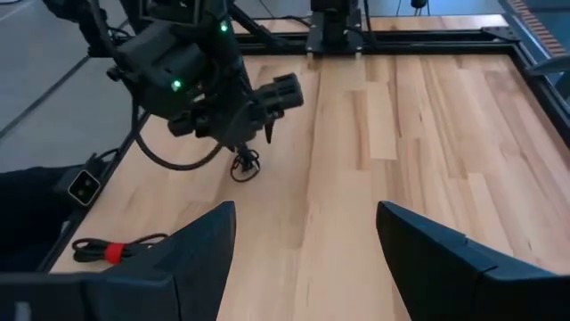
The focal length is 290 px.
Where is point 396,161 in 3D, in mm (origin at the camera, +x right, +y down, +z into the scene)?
(176, -1, 448)

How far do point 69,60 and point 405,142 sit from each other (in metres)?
3.145

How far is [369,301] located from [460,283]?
29.3 centimetres

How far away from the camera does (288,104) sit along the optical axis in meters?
0.357

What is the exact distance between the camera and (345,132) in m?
0.500

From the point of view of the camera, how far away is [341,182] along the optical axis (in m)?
0.432

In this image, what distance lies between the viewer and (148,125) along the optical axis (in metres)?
0.559

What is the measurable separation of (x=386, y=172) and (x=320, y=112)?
0.172m

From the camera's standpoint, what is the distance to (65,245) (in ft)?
1.321

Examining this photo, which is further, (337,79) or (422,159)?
(337,79)

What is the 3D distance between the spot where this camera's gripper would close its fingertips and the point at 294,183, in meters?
0.329

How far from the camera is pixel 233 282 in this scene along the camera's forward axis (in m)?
0.350

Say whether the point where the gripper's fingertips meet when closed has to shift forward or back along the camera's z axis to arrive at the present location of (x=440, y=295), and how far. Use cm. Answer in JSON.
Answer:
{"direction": "back", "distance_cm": 3.7}

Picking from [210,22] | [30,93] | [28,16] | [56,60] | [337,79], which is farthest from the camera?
[28,16]

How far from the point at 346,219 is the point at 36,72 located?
10.459 feet

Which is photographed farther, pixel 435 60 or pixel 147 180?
pixel 435 60

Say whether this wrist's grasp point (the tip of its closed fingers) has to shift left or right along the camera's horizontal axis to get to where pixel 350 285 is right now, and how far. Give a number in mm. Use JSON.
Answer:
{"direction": "right", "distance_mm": 67}

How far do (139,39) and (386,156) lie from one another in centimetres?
36.7

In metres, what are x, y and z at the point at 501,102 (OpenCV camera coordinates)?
(0.394, -0.109, 0.516)

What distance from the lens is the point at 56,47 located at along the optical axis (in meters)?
2.778

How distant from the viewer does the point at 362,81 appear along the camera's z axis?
58.9 centimetres

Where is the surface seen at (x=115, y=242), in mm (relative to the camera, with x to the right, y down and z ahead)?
(-233, 112, 398)

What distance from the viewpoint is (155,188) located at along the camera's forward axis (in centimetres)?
45.5

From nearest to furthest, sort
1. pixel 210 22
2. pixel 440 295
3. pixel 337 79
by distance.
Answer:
1. pixel 440 295
2. pixel 210 22
3. pixel 337 79

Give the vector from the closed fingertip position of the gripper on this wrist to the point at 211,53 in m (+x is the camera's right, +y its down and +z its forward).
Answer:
(-0.083, -0.128, 0.182)

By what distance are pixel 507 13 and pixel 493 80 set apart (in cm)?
29.0

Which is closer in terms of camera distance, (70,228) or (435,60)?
(70,228)
